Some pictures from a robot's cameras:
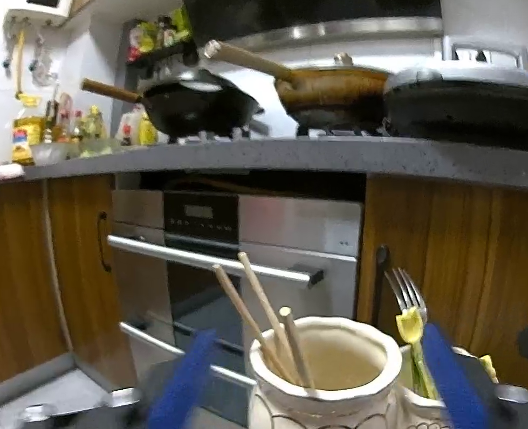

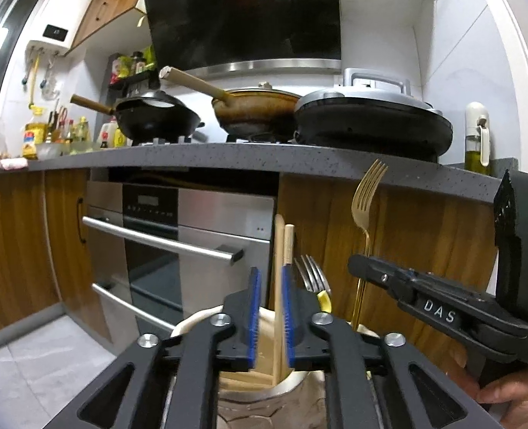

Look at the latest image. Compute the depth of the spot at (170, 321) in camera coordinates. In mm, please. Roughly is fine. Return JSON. {"result_mm": 527}
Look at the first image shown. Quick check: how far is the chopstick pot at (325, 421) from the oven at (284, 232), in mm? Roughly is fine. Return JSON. {"result_mm": 370}
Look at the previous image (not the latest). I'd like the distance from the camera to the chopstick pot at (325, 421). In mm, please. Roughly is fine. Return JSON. {"result_mm": 136}
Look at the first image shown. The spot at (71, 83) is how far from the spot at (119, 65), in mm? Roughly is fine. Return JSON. {"result_mm": 256}
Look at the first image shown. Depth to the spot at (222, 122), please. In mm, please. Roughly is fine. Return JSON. {"result_mm": 949}
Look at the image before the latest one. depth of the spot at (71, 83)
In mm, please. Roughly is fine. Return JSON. {"result_mm": 1321}
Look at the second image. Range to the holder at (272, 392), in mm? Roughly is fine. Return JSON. {"result_mm": 90}
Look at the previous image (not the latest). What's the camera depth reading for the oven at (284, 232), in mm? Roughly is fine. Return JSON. {"result_mm": 499}
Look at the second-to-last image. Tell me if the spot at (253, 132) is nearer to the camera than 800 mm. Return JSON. {"result": false}
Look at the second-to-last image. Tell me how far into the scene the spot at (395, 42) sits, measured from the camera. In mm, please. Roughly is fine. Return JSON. {"result_mm": 878}
